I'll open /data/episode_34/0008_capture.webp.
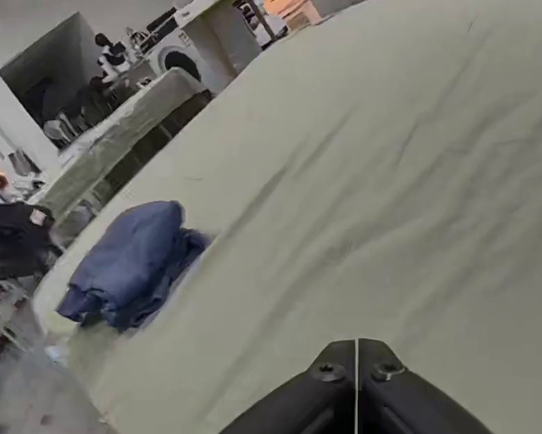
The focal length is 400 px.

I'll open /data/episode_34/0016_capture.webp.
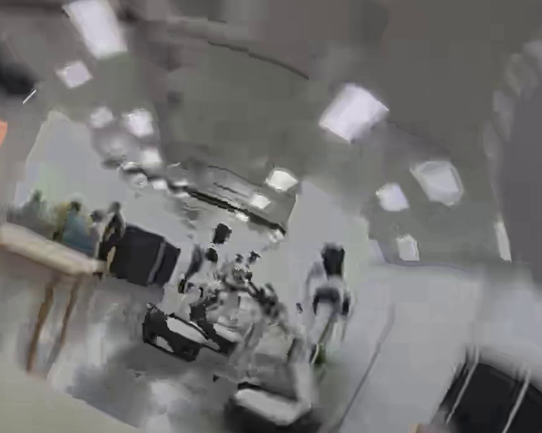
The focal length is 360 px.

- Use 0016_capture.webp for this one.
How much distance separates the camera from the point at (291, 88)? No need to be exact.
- Around 6955 millimetres
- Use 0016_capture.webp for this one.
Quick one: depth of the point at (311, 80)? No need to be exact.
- Around 6556 millimetres
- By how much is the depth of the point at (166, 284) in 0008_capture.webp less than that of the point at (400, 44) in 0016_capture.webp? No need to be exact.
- 4425 millimetres
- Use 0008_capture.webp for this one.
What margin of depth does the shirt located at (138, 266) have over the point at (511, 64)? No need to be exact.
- Around 109 millimetres
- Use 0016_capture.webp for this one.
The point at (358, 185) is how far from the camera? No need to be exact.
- Around 6371 millimetres
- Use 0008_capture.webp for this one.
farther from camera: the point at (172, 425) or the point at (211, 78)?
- The point at (211, 78)
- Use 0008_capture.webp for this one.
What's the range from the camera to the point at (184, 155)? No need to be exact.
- Around 888 millimetres
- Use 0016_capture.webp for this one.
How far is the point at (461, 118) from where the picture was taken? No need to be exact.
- Around 5860 millimetres
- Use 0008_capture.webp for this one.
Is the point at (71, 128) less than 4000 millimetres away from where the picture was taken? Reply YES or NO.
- NO
